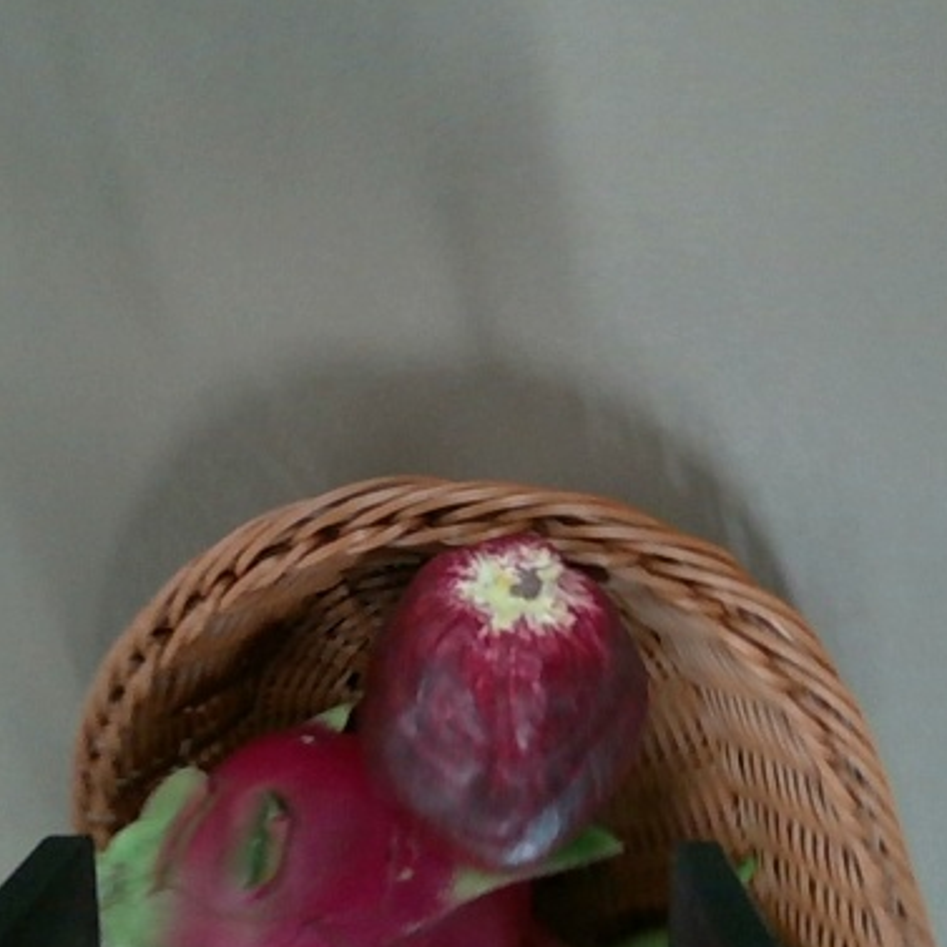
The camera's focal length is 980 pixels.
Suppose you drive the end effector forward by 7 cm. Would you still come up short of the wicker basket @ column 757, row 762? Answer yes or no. yes
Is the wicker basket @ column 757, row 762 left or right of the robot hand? right
